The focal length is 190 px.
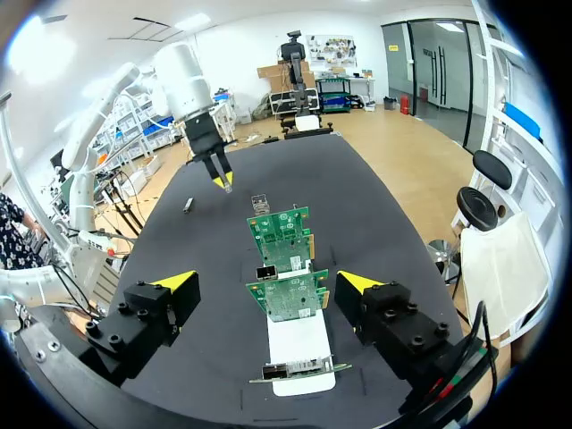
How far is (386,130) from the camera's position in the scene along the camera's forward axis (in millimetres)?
2354

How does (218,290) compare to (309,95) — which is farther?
(309,95)

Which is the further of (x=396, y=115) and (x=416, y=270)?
(x=396, y=115)

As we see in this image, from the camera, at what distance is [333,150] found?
57.6cm

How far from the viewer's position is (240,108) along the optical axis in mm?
3290

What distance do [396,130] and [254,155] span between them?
9.080 ft

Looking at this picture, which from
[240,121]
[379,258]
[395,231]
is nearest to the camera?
[379,258]

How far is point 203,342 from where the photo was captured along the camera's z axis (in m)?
0.219

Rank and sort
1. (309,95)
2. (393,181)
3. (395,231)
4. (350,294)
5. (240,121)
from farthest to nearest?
(240,121)
(309,95)
(393,181)
(395,231)
(350,294)

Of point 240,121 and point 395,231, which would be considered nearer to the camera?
point 395,231

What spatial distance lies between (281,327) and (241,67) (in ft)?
12.489

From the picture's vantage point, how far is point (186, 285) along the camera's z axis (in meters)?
0.087

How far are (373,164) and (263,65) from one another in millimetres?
2715

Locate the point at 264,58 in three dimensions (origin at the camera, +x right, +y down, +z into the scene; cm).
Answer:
(-16.7, -277.1, 266.8)

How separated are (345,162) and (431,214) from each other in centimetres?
122.9

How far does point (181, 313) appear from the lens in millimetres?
77

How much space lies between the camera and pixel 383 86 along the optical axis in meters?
3.099

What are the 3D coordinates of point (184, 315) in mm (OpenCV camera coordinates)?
(-47, 56, 79)

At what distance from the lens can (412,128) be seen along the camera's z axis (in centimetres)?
232.6

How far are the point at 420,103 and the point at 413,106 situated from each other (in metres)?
0.201

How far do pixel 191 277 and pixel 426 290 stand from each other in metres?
0.323

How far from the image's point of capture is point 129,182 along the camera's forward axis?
2416 mm

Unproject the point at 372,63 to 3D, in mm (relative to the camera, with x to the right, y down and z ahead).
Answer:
(2123, -3134, 2755)
